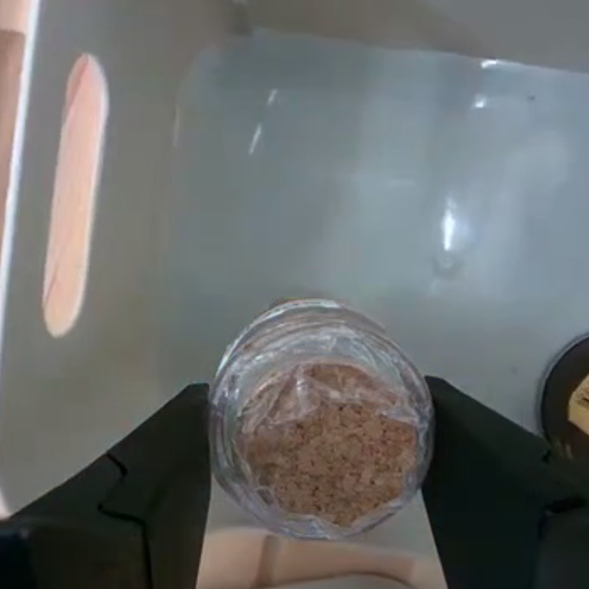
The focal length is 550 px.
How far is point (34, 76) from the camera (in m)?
0.09
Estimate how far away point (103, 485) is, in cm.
6.6
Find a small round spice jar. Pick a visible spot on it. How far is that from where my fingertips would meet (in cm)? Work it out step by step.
Where the fingertips would meet: pixel (308, 404), depth ≈ 11.0 cm
Small round spice jar: pixel (323, 404), depth ≈ 8.5 cm
Forward = object depth - fingertip depth = 8.5 - 11.0 = -2.5 cm
Right of the fingertips ≈ 0.0 cm
Down from the fingertips ≈ -0.4 cm
Total distance = √(forward² + right² + down²) = √((-2.5)² + 0.0² + (-0.4)²) = 2.5 cm
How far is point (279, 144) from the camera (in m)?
0.17
